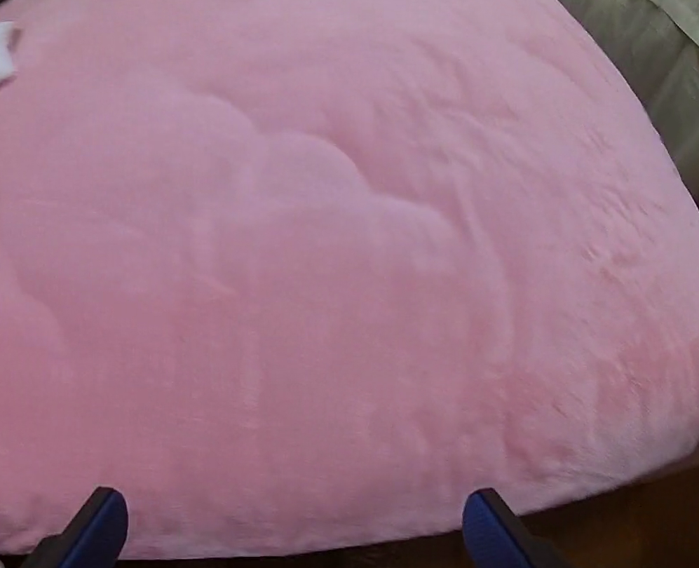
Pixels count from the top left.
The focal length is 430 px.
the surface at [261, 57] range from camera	51.0 centimeters
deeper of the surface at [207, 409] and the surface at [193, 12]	The surface at [193, 12]
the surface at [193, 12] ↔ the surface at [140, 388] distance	63.3 centimeters
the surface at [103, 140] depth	46.9 centimeters
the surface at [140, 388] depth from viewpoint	34.1 centimeters
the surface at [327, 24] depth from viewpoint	53.6 centimeters
